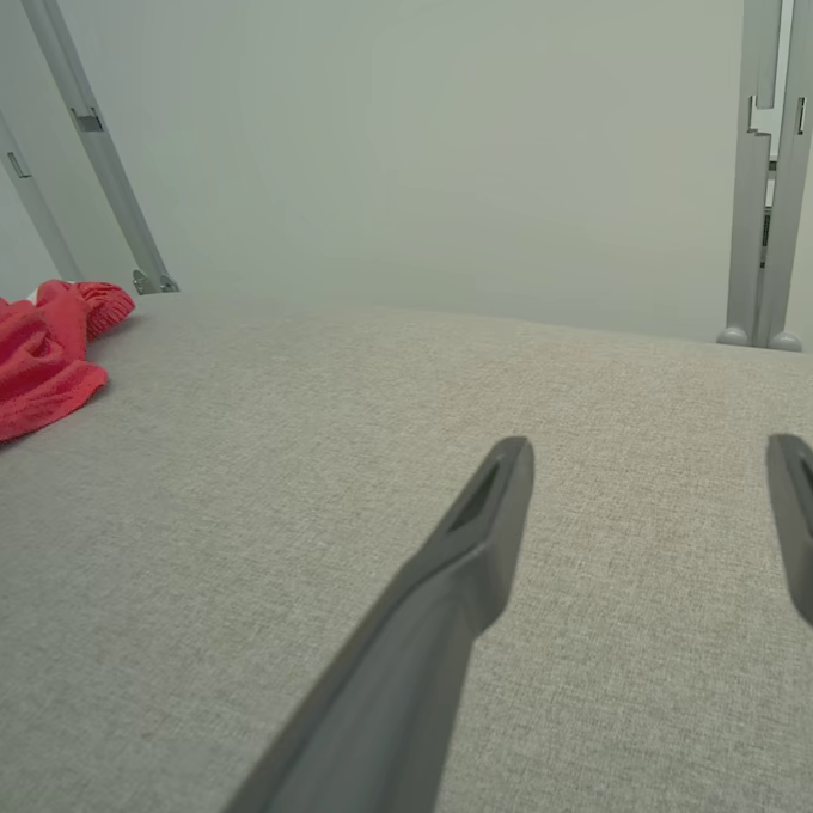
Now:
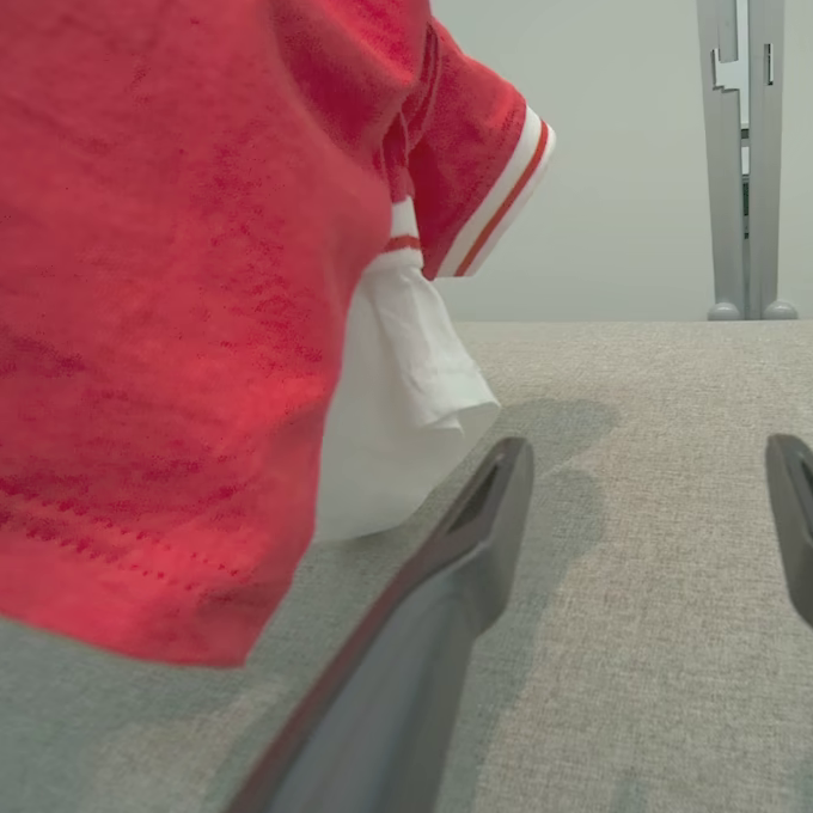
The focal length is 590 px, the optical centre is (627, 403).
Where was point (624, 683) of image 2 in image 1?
[620, 632]
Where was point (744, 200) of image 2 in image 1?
[764, 231]
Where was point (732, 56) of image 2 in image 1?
[768, 104]
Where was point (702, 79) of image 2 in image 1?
[738, 119]
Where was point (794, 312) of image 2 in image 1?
[798, 344]
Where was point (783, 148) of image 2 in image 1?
[806, 188]
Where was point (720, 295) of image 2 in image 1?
[731, 320]
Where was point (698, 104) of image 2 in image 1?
[732, 141]
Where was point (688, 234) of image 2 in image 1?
[707, 259]
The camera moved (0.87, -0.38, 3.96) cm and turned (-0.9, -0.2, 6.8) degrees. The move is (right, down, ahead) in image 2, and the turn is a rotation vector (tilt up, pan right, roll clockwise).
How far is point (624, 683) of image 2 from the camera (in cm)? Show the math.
Same point in image 1: (620, 632)
Lens distortion: small
With the camera's turn undone = (620, 632) rotated by (0.9, 0.2, -6.8) degrees = (649, 621)
Shift in y = 621 - 683 = -62 px
Pixels from centre = 621 - 403 = 218 px
Depth = (focal length * move down - pixels from centre * move ahead) / shift = (590 * (-0.38) - 218 * 3.96) / (-62) = (-224.2 - 863.28) / (-62) = -1087.48 / (-62) = 17.5 cm
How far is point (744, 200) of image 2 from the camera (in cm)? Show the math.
Same point in image 1: (764, 231)
Lens distortion: small
With the camera's turn undone = (764, 231) rotated by (0.9, 0.2, -6.8) degrees = (745, 206)
Shift in y = 206 - 200 = 6 px, too small to triangulate
Depth by eye ~ 60.7 cm
